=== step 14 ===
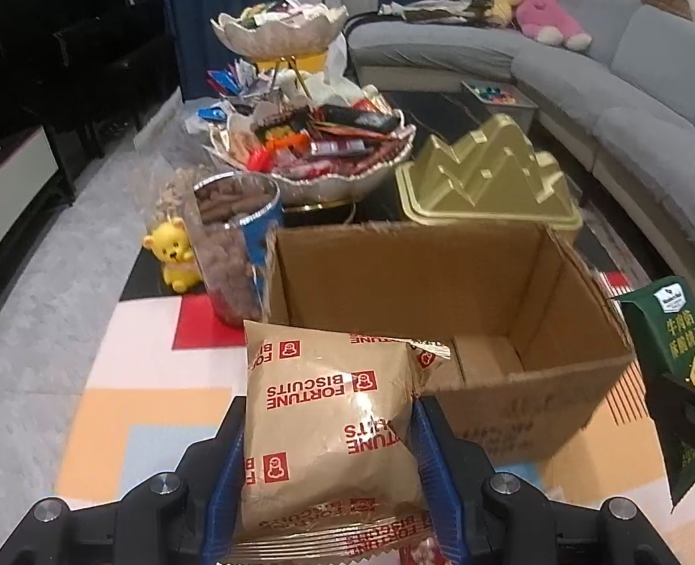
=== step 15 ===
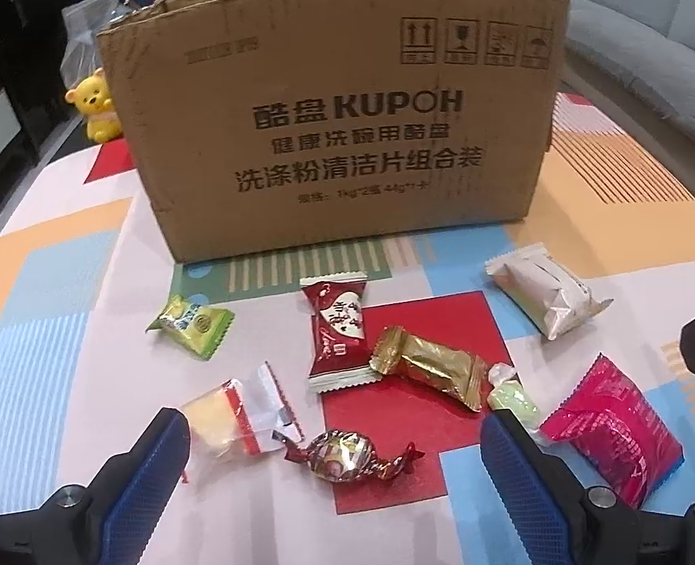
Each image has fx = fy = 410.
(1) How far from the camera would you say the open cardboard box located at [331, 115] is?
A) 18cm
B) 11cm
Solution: A
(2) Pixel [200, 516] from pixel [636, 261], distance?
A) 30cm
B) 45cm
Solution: A
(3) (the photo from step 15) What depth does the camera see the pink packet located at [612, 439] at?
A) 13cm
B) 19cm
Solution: A
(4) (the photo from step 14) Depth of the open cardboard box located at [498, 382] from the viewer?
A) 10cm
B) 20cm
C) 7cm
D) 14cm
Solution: B
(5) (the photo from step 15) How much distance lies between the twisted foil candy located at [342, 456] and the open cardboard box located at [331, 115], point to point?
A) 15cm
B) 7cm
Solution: A
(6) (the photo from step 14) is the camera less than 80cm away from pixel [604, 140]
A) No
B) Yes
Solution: A
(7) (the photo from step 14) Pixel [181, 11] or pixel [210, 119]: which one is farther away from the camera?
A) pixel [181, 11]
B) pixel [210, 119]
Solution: A
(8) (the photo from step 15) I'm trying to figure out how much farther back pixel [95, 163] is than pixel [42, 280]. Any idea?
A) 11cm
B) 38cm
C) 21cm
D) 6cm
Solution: A
